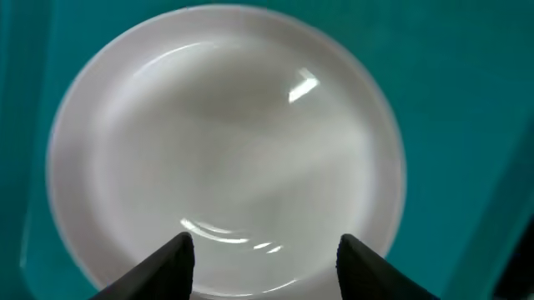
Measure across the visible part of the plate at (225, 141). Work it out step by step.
Real size ≈ 20.9 cm
Edge pixels: (48, 150), (403, 153)
Size in the image = √((403 − 48)² + (153 − 150)²) = 355 px
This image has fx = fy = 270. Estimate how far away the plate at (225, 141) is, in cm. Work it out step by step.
Distance = focal length × real size / size in the image = 270 × 20.9 / 355 = 15.9 cm
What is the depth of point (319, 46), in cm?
14.8
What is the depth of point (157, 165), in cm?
16.0
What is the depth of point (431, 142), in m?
0.159
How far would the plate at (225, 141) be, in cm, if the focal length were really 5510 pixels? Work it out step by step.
Distance = focal length × real size / size in the image = 5510 × 20.9 / 355 = 324.4 cm
